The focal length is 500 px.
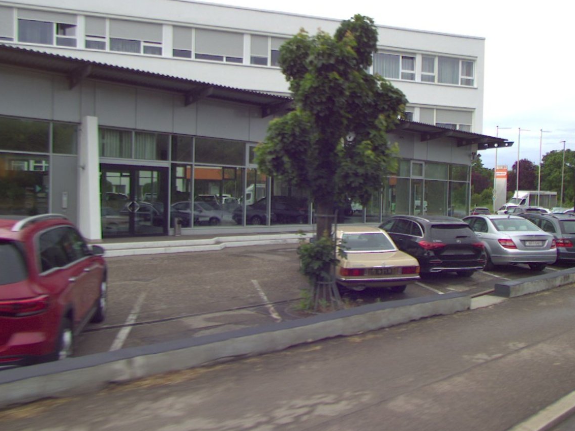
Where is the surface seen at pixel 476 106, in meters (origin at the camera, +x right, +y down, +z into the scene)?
(11.12, -6.14, 29.44)

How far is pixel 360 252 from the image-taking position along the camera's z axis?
1016cm

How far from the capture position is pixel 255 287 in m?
10.7

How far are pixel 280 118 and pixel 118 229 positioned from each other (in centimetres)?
1329

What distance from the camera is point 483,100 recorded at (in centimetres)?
2945

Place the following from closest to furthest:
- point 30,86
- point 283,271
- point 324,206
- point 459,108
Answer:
1. point 324,206
2. point 283,271
3. point 30,86
4. point 459,108

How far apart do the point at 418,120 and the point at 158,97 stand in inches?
484

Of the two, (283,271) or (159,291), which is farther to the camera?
(283,271)

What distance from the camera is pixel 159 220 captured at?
17.2 meters

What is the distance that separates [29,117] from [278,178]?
9807mm

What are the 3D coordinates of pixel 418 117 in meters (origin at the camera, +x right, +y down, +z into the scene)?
(7.45, -5.38, 28.60)

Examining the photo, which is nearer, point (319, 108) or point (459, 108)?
point (319, 108)

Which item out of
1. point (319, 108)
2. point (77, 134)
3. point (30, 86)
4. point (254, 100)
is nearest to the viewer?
point (319, 108)

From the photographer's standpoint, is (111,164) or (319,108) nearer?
(319,108)

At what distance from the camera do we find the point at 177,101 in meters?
17.4

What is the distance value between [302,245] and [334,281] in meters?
1.77

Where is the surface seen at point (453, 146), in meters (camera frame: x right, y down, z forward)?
(9.38, -3.78, 28.31)

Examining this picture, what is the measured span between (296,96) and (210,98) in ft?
36.9

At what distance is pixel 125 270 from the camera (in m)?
12.4

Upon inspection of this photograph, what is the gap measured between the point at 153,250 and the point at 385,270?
8.19 m

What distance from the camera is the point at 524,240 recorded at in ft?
41.4

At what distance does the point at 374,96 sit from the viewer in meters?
8.25

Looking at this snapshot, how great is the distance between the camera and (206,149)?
943 inches
